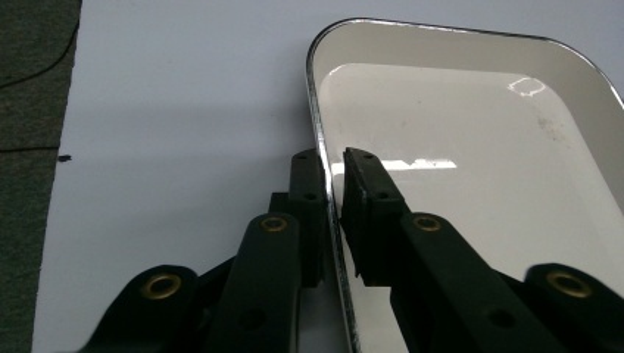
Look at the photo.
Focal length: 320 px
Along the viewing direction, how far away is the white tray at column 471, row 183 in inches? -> 5.2
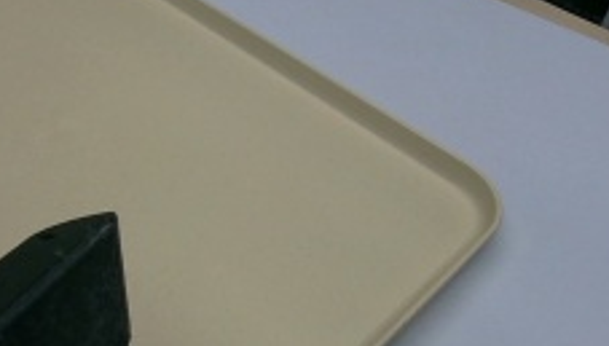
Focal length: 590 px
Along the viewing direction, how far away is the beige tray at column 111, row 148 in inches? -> 11.1
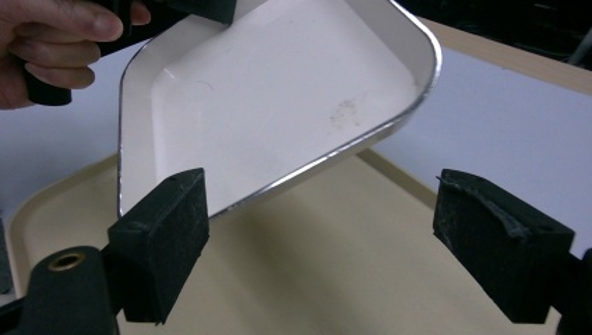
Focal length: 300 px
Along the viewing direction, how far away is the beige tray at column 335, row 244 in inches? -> 8.5
